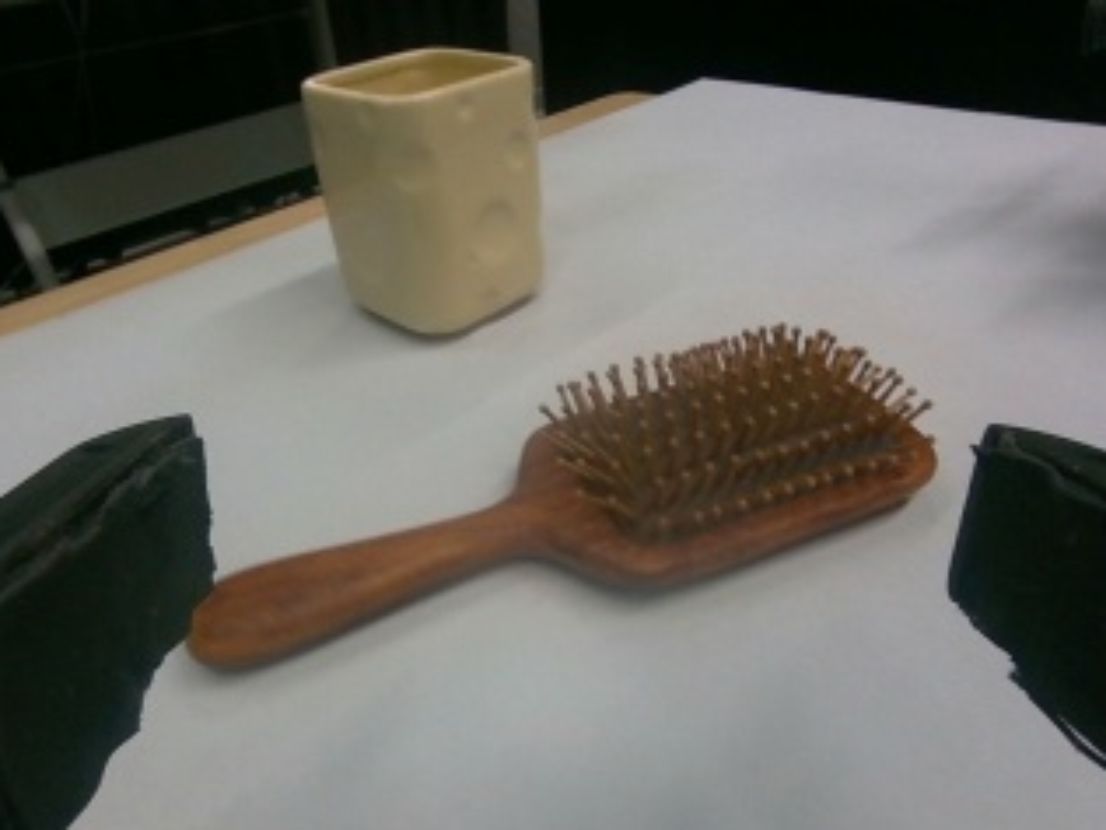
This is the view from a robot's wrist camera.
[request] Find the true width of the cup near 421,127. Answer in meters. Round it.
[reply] 0.10
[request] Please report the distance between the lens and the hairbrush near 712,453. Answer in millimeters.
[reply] 239
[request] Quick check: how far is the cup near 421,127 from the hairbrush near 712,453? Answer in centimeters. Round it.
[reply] 17
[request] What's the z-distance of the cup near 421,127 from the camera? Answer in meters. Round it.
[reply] 0.30
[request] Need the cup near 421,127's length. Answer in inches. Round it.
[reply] 5
